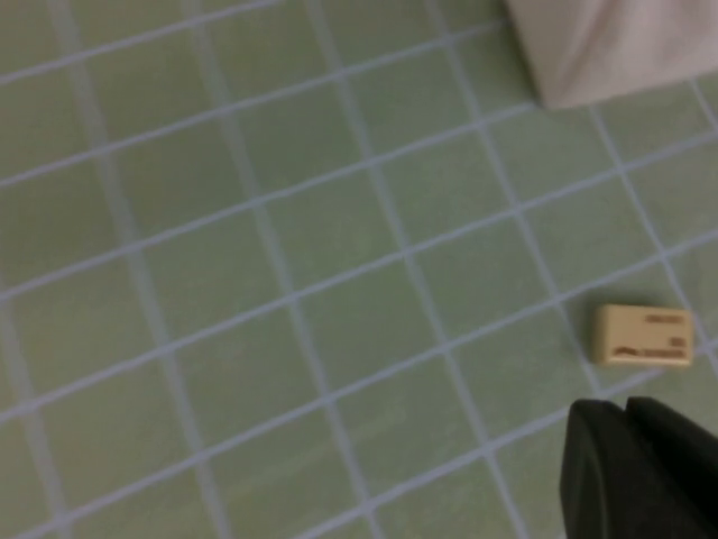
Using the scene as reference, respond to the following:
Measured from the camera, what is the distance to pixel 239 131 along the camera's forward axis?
27.6 cm

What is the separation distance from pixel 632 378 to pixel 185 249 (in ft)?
0.594

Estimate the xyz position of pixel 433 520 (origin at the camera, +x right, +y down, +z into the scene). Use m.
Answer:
(0.029, 0.088, 0.248)

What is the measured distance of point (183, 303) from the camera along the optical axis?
25.7 centimetres

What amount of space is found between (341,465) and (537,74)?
174mm

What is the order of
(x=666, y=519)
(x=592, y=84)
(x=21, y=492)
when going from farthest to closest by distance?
(x=592, y=84)
(x=21, y=492)
(x=666, y=519)

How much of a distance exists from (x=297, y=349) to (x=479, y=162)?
0.109m

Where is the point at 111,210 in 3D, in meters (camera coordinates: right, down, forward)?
(-0.093, -0.026, 0.262)

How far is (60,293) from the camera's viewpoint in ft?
0.830

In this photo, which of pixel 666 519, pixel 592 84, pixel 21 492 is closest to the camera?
pixel 666 519

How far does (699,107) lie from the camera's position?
0.300 metres

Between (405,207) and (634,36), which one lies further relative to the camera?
(405,207)

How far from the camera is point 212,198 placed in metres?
0.268

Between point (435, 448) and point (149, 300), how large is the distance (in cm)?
12.1

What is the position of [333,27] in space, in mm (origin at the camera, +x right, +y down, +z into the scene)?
(-9, -108, 292)

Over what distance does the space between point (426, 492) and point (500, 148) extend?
0.467ft

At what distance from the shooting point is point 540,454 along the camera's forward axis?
257 millimetres

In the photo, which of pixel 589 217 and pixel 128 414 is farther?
pixel 589 217

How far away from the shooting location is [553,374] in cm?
26.4

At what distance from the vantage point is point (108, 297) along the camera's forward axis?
10.02 inches

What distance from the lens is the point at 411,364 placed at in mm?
260

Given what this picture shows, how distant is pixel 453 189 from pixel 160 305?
4.93 inches

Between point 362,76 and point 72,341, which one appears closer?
point 72,341
